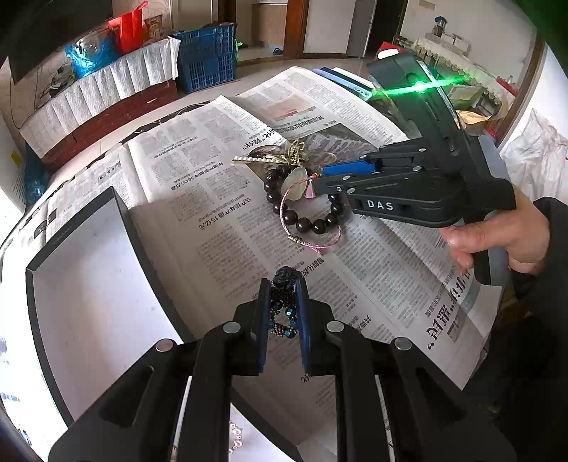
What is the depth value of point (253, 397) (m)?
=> 0.130 m
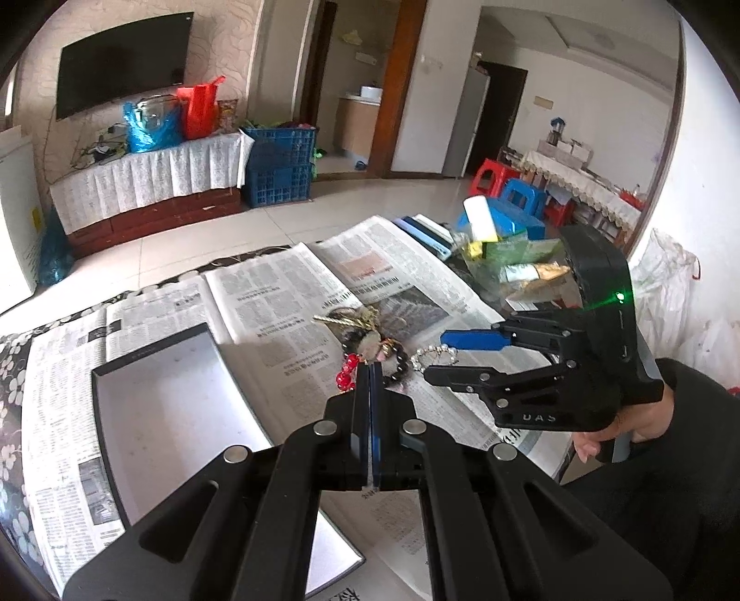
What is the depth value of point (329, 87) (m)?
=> 2.552 m
